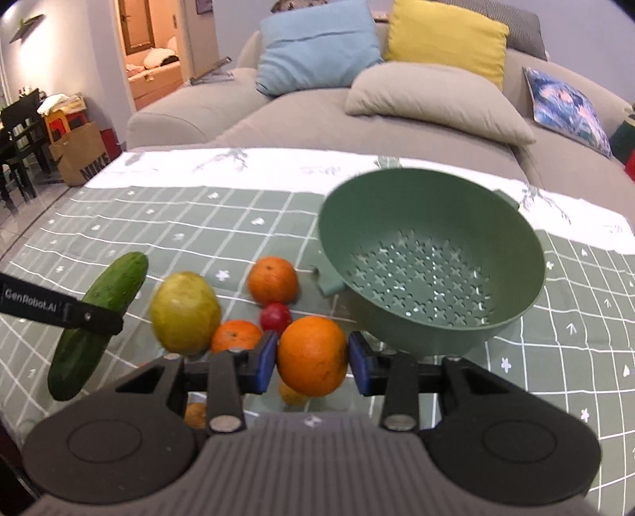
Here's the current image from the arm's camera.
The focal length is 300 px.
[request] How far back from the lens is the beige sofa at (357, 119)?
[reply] ~606 mm.
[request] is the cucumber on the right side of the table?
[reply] no, it's on the left
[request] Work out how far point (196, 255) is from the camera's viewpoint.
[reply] ~327 mm.
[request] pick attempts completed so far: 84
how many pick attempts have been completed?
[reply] 84 pick attempts have been completed so far.
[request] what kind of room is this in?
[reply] it looks like a living room, with a cloth-covered table in front of a sofa.
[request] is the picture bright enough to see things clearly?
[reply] yes, it's bright and fairly clear
